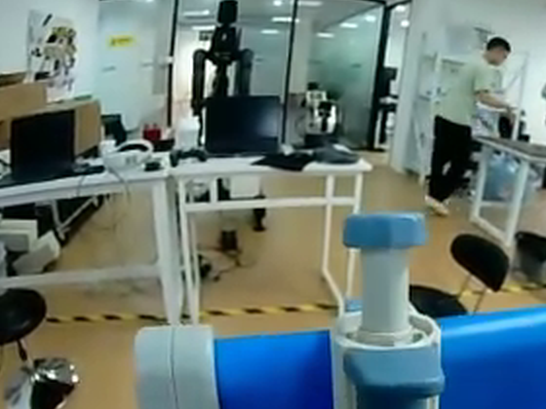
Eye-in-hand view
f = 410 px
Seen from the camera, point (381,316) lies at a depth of 0.09m.
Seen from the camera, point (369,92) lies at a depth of 5.73m.
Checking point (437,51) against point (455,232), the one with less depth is point (455,232).
